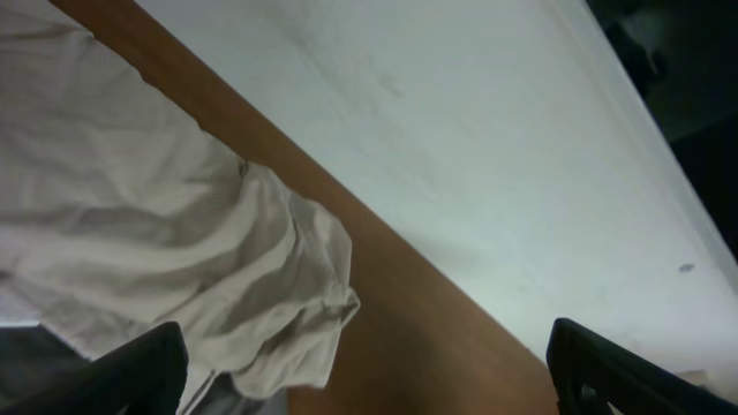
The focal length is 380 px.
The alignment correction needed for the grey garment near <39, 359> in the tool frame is 19 cm left and 10 cm down.
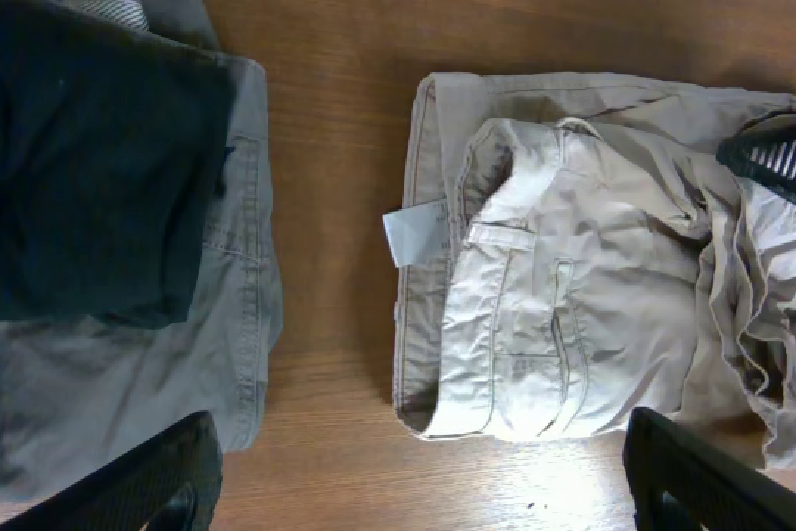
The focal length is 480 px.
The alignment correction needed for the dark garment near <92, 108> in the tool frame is 14 cm left and 4 cm up.
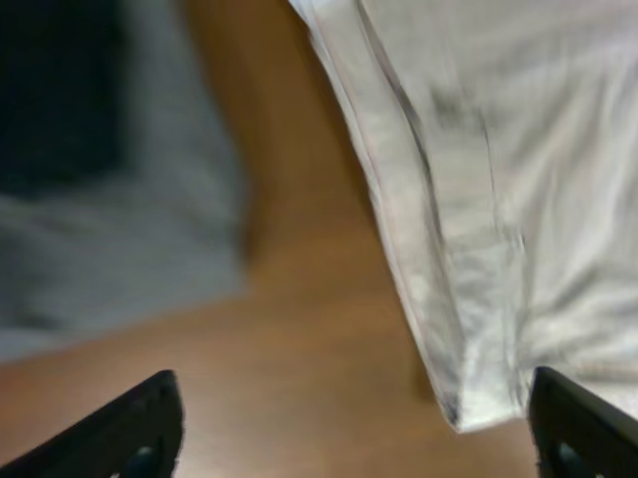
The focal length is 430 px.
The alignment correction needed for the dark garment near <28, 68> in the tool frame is 16 cm left and 6 cm up.
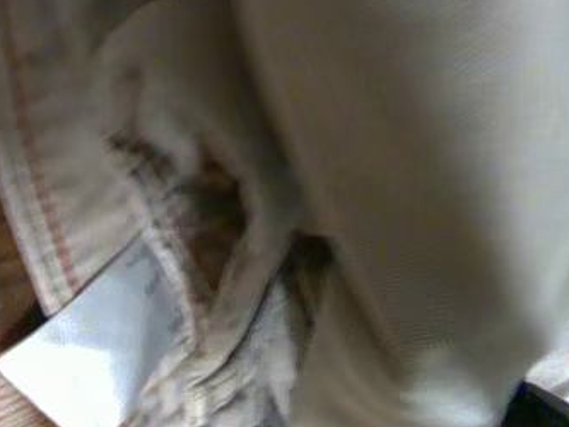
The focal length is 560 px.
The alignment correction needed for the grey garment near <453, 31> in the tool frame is 3 cm right and 6 cm up.
